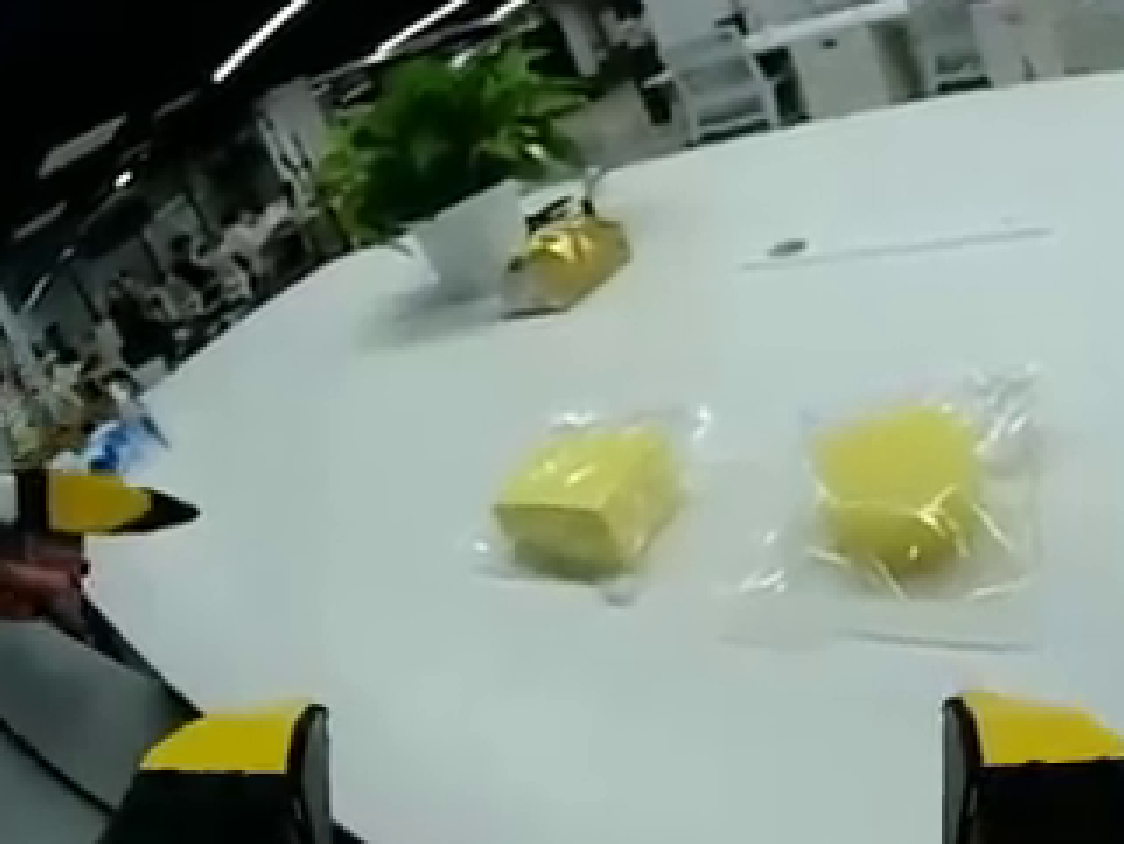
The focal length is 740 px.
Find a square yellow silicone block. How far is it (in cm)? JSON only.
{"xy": [583, 506], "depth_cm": 37.8}
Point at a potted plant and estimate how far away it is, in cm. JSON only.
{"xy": [428, 162], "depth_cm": 85.2}
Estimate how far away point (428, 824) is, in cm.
27.2
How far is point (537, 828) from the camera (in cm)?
25.7
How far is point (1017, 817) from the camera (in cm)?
6.5
